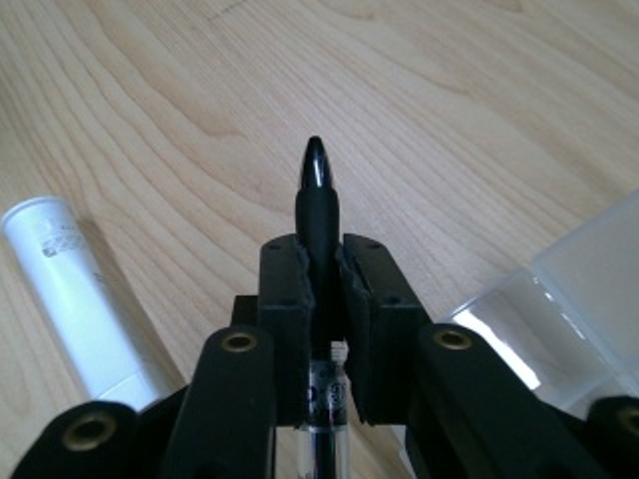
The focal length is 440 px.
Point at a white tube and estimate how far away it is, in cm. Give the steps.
Position in the image: (76, 290)
Endpoints: (53, 322), (108, 291)
Size in the image = √((108 − 53)² + (322 − 291)²) = 63 px
Real size ≈ 2.0 cm
Depth = focal length × real size / size in the image = 440 × 2.0 / 63 = 14.0 cm
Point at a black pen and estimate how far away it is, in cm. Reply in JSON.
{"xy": [316, 200], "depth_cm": 10.4}
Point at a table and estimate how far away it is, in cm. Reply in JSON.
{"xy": [480, 110], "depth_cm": 20.0}
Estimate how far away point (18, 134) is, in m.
0.202
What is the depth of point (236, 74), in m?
0.212
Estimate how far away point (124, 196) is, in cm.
18.8
